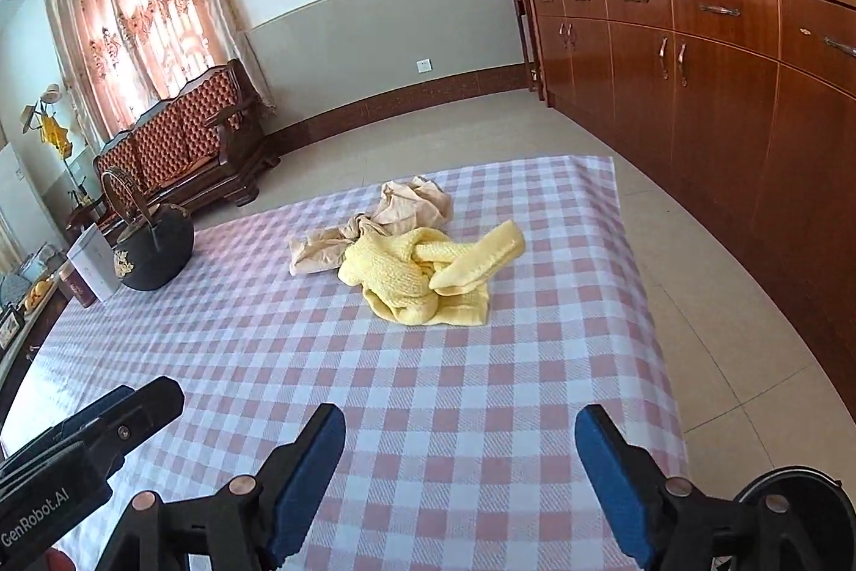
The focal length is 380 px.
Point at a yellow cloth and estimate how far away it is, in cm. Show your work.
Position in the image: (418, 276)
Edges: (429, 228), (436, 323)
Size in the image = sqrt((436 - 429)**2 + (323 - 228)**2) = 95 px
Physical size ~ 6.2 cm
Distance from the camera = focal length * physical size / size in the image = 380 * 6.2 / 95 = 24.8 cm
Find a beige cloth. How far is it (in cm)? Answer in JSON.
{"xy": [418, 203], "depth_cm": 29.3}
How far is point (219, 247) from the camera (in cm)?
44.5
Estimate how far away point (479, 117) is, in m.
1.943
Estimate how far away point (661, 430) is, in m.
0.172
